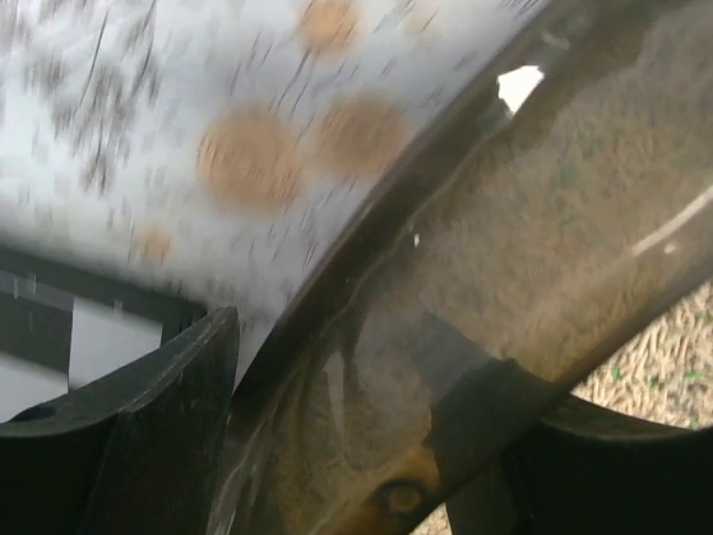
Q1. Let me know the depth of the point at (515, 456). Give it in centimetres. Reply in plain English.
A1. The depth is 7.4 centimeters.

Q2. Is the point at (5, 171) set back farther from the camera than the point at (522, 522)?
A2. yes

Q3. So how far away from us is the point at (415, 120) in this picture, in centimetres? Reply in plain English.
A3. 16.8 centimeters.

